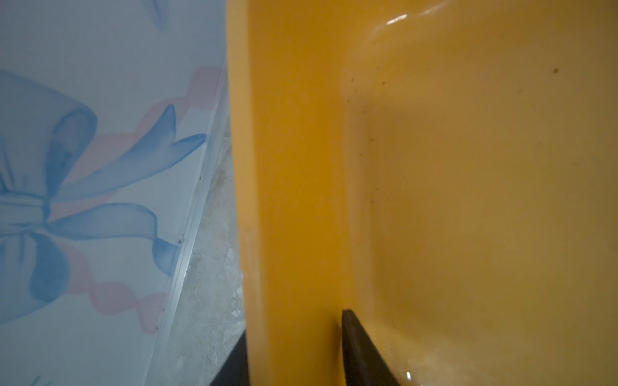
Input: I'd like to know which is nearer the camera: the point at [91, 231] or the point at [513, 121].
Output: The point at [513, 121].
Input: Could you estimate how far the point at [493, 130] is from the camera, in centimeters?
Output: Approx. 9.2 centimetres.
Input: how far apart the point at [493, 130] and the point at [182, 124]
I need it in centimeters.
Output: Approx. 22.2 centimetres.
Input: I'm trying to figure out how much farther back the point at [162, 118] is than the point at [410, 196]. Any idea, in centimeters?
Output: Approx. 7.7 centimetres.
